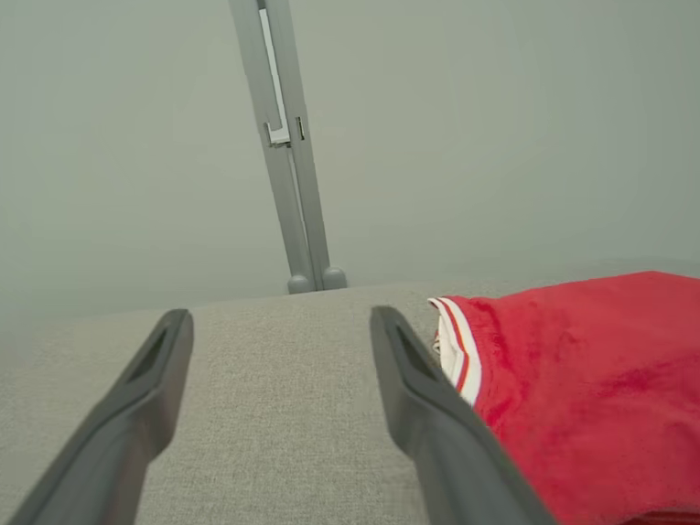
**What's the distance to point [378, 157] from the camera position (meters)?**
I'd say 0.600 m.

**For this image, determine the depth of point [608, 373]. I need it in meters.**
Point [608, 373] sits about 0.229 m away.

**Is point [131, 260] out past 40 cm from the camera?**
Yes.

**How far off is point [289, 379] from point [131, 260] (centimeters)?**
roughly 44.5 cm

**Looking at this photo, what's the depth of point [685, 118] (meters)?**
Point [685, 118] sits about 0.595 m away.

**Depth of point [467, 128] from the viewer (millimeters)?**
Approximately 589 mm.

